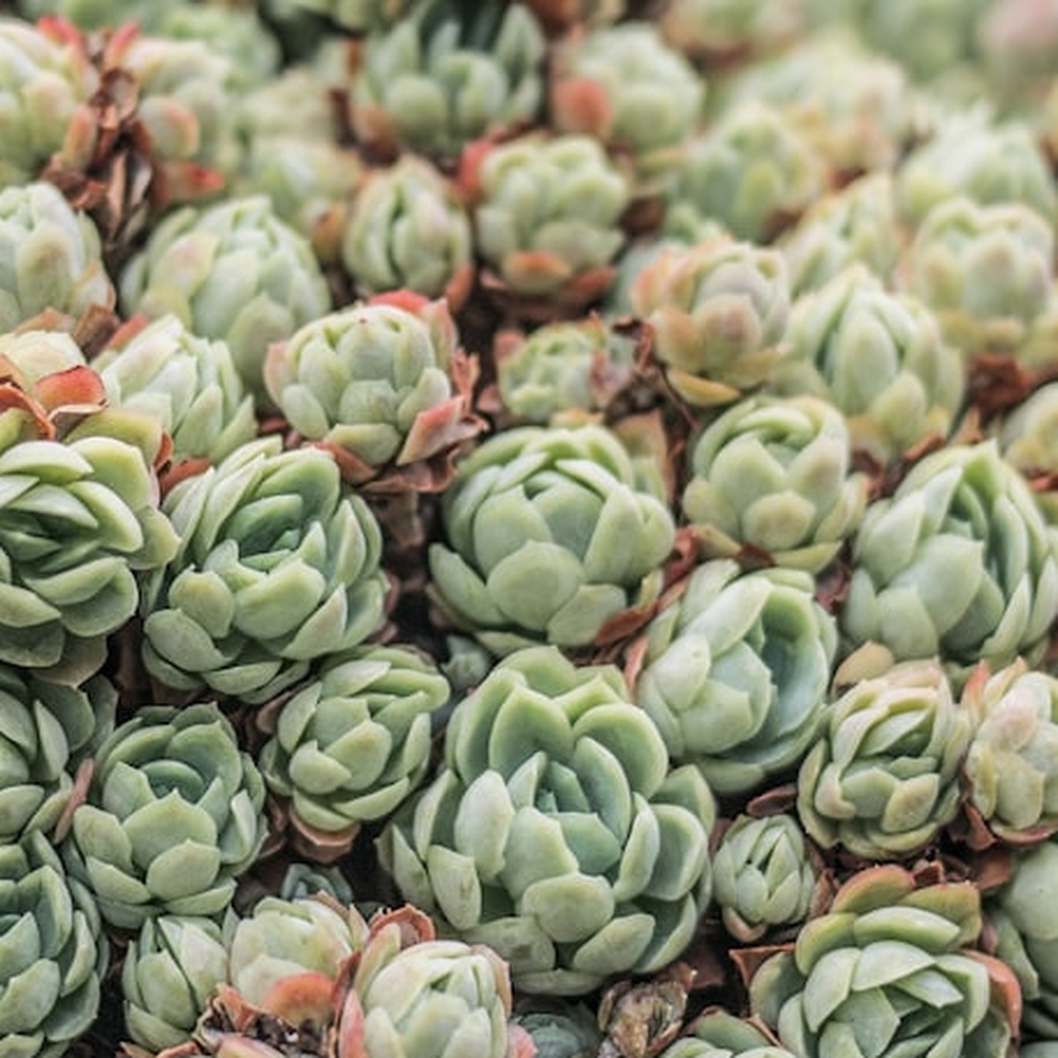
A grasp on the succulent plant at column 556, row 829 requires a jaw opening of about 3.9 centimetres.
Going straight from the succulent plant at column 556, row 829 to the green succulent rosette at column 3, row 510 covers 7.4 centimetres.
